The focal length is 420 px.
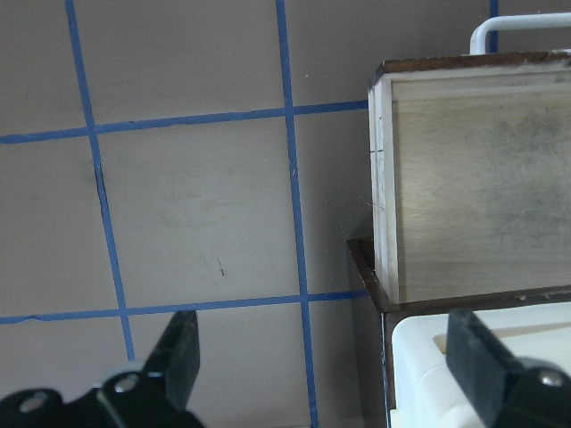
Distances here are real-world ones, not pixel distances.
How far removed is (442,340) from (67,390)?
528 mm

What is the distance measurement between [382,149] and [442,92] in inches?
3.15

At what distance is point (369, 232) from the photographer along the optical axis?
52.0cm

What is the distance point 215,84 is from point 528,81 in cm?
32.3

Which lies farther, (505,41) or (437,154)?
(505,41)

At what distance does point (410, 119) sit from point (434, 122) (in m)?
0.02

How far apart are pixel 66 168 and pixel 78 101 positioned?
8.3 centimetres

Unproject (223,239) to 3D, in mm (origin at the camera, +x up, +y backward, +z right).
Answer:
(-33, -525, -87)

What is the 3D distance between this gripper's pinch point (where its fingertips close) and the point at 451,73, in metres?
0.24

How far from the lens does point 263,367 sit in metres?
0.56

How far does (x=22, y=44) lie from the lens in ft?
1.59

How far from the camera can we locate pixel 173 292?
540mm

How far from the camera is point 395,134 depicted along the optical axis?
0.38m

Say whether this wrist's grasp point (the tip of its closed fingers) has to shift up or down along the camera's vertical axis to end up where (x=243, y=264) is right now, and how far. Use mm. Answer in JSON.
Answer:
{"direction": "down", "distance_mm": 26}

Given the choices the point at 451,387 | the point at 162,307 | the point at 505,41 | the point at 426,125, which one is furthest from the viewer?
the point at 162,307

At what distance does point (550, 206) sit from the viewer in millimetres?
385

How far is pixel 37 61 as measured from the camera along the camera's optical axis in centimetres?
48.7

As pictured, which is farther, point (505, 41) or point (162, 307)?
point (162, 307)

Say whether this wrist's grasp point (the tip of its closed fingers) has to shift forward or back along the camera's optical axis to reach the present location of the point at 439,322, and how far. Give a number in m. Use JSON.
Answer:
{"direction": "forward", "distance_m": 0.140}

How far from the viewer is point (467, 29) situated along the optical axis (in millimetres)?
473

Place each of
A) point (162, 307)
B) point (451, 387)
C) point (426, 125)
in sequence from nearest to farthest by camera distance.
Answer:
point (451, 387) → point (426, 125) → point (162, 307)

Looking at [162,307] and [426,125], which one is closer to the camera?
[426,125]

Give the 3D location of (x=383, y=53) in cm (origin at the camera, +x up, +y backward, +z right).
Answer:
(18.5, -47.9, 10.4)

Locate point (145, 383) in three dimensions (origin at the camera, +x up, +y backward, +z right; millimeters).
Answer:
(-41, -99, -35)

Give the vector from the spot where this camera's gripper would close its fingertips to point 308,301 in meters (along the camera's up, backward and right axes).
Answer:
(-0.076, -0.380, 0.009)

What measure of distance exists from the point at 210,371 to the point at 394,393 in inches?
12.28

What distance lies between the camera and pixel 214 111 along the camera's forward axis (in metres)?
0.49
